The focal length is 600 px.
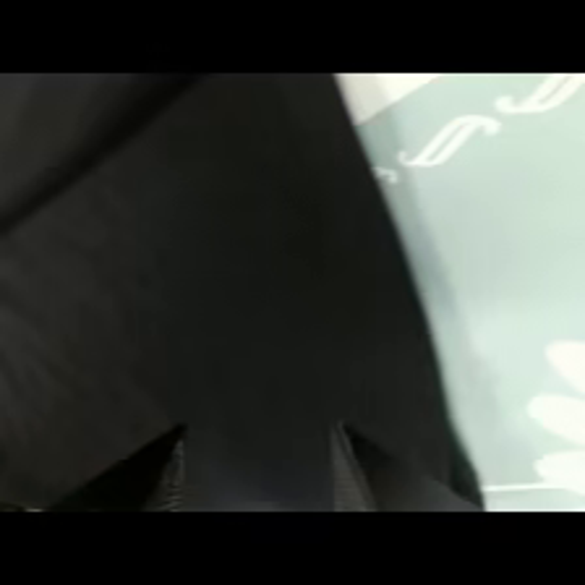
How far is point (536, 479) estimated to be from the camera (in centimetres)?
19.7

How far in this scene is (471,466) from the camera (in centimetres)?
20.8

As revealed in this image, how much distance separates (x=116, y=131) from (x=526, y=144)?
171mm

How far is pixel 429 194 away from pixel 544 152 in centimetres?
3.6

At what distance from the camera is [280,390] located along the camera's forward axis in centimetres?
23.6

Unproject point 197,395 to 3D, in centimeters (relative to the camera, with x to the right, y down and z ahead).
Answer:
(-2.5, 3.1, 26.0)

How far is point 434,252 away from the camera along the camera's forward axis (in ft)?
0.651

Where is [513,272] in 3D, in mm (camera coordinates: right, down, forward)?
(80, -16, 185)

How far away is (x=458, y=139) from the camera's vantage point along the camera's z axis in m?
0.182

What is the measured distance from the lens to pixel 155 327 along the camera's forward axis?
268 millimetres

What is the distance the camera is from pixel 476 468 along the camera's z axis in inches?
8.15

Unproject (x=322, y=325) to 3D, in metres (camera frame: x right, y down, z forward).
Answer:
(0.025, 0.000, 0.222)

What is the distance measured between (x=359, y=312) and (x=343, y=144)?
5.8 cm

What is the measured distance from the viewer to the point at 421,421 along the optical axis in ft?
0.690

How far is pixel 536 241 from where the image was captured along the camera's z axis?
0.581ft

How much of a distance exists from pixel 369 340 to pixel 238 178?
79 mm

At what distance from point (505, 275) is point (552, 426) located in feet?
0.168
